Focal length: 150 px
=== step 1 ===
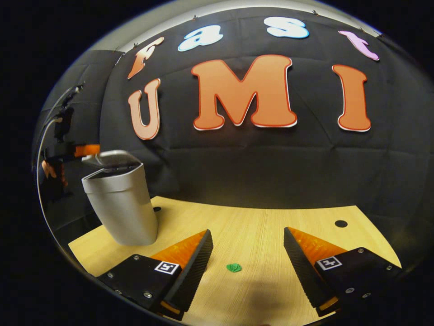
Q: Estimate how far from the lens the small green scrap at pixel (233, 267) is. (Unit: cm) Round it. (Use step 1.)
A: 27
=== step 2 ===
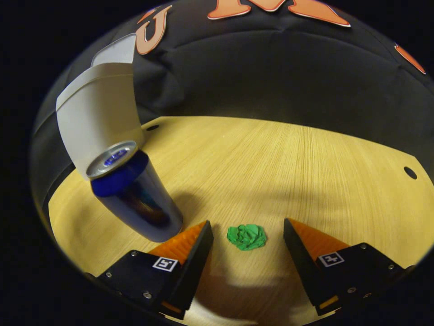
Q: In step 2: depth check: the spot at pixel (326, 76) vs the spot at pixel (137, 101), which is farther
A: spot at pixel (137, 101)
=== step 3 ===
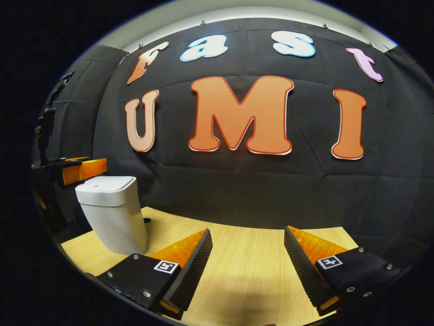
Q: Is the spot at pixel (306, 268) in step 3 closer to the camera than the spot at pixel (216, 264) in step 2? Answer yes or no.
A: yes
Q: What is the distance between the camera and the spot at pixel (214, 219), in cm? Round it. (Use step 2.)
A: 17
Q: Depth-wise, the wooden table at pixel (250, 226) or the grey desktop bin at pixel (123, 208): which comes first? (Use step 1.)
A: grey desktop bin
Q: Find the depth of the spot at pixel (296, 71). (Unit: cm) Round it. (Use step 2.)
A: 26
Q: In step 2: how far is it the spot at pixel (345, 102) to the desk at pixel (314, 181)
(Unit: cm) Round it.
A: 28
